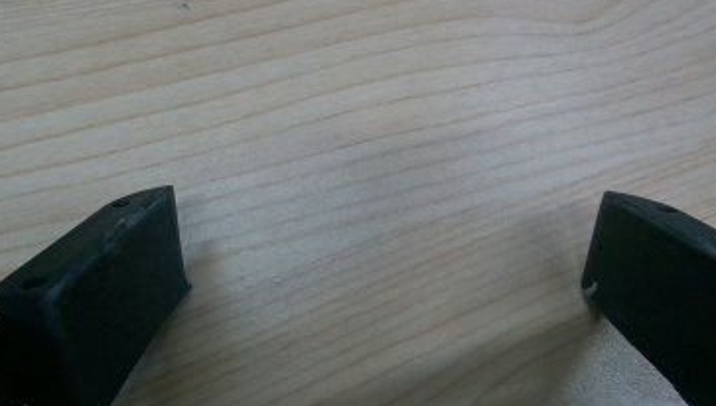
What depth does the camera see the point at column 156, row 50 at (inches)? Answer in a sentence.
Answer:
The camera sees the point at column 156, row 50 at a depth of 4.8 inches.
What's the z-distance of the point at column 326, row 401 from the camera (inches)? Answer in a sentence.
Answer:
From where the picture was taken, the point at column 326, row 401 is about 3.4 inches away.
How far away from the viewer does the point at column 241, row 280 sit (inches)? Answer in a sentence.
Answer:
Relative to the camera, the point at column 241, row 280 sits at a depth of 3.8 inches.
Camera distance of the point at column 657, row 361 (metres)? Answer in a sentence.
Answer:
The camera is separated from the point at column 657, row 361 by 0.074 metres.
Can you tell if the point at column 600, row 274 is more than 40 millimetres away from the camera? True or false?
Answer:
True.
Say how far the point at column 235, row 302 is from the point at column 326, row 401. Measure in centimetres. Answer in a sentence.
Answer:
The point at column 235, row 302 and the point at column 326, row 401 are 2.8 centimetres apart.
